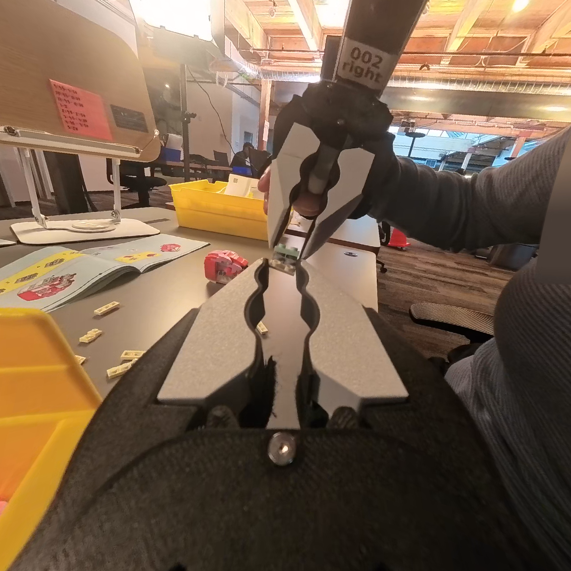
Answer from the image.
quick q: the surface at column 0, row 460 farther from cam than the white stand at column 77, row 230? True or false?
False.
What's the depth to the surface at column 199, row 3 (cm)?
70.2
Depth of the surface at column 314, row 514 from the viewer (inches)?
1.6
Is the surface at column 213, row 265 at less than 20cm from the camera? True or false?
False.
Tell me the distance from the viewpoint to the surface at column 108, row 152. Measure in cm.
47.2
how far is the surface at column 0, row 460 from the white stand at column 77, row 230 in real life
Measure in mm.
502
